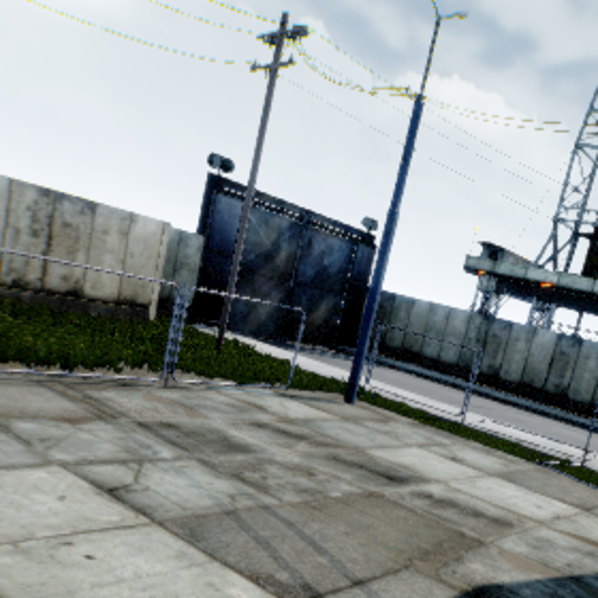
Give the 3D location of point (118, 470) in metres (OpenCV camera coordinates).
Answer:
(-2.23, 2.23, 8.79)

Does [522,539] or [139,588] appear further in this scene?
[522,539]

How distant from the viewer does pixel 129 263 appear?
23.9 meters

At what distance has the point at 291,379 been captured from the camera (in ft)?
62.9

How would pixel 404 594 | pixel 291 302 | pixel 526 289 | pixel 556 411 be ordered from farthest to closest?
pixel 526 289
pixel 291 302
pixel 556 411
pixel 404 594

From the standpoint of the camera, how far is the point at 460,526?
9.18 meters

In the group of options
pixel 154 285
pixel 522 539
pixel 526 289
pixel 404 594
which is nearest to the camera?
pixel 404 594

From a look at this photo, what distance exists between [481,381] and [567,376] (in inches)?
176

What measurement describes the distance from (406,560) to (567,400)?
25.5 m

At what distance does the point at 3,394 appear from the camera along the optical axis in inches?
455

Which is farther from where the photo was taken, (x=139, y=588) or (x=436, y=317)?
(x=436, y=317)

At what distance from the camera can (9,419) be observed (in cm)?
1016

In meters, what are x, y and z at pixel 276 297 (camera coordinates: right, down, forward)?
(-0.88, 0.23, 33.51)

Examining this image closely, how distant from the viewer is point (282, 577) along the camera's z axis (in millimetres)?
6430

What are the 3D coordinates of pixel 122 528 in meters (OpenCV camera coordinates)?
(-1.77, 2.37, 6.97)

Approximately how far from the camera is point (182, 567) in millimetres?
6296

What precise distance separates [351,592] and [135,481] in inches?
132

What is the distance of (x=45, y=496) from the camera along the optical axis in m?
7.48

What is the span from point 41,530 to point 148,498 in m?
1.56

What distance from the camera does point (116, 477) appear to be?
8534 mm

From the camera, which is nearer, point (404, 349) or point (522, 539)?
point (522, 539)

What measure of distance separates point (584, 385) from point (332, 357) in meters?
11.7

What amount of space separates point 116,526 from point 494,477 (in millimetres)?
8305
